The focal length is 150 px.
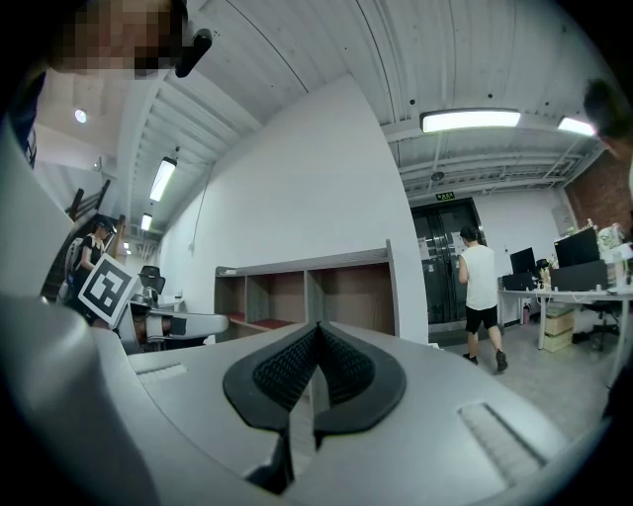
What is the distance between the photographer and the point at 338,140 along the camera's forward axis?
0.68m

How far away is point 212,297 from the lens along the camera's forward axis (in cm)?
96.3

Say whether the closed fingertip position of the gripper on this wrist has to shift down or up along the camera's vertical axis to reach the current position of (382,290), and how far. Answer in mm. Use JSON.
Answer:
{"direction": "down", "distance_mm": 79}

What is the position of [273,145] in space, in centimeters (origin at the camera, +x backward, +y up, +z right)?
(-96.7, 78.4, -34.3)

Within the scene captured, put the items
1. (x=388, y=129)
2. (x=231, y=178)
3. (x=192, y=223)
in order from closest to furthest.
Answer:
(x=231, y=178) → (x=388, y=129) → (x=192, y=223)

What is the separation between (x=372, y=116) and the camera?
61.5 centimetres

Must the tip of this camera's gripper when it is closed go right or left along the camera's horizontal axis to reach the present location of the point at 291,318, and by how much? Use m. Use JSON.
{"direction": "left", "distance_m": 0.111}

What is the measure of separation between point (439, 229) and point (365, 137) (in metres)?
2.92

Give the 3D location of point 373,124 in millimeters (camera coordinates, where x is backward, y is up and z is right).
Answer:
(-601, 640, 277)

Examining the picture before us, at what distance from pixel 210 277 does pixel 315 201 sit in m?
1.02

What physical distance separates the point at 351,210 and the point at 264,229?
1.583 ft

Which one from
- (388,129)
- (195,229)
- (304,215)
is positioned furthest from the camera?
(195,229)

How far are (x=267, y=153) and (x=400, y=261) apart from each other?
1132 mm

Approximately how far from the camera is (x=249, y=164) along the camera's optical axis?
1.08 meters

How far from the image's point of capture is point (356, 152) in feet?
2.00

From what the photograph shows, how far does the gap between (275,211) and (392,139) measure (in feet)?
5.14

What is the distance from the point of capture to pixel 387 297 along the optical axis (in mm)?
443

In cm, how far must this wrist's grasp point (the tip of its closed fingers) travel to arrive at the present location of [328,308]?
45.2

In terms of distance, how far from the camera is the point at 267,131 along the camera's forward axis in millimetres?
1097

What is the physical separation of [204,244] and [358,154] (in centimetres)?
144.9

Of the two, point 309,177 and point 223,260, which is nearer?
point 309,177

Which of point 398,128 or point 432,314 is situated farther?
point 432,314

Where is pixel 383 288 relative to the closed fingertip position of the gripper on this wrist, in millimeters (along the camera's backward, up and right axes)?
(-350, -73, 217)

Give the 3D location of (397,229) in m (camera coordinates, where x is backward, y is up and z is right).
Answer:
(-0.472, 0.067, 0.266)

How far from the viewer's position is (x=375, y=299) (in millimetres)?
460

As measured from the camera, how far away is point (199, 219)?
56.06 inches

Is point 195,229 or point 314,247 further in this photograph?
point 195,229
